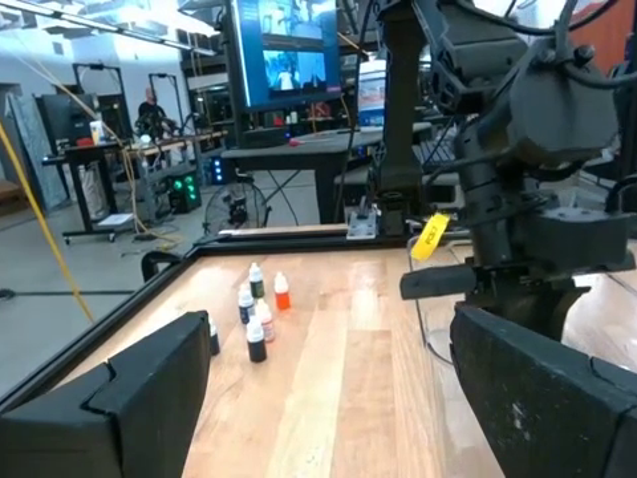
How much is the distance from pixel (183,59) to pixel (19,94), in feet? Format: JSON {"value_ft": 6.0}
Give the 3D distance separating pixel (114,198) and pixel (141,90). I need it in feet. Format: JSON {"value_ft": 5.3}
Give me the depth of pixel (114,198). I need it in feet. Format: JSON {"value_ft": 13.2}
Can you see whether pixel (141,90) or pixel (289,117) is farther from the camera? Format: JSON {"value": "pixel (141,90)"}
